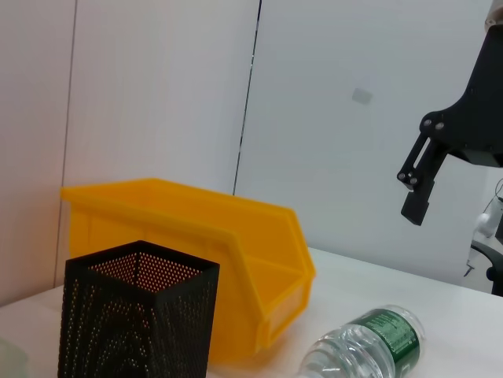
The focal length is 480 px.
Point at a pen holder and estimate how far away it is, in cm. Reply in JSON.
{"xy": [137, 323], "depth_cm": 27.1}
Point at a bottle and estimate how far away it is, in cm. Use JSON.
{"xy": [369, 342], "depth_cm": 37.3}
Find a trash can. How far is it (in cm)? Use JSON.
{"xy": [197, 261], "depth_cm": 33.0}
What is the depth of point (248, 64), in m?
0.82
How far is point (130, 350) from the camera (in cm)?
27.6
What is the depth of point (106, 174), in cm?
56.3
